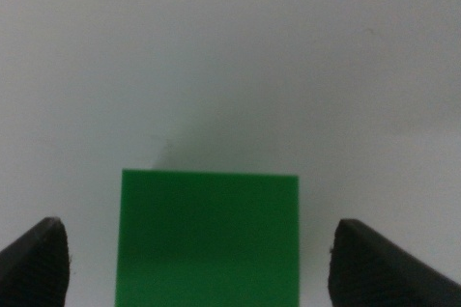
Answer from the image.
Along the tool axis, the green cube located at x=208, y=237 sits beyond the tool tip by 15 mm.
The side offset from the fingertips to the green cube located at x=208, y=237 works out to 4 mm to the right.
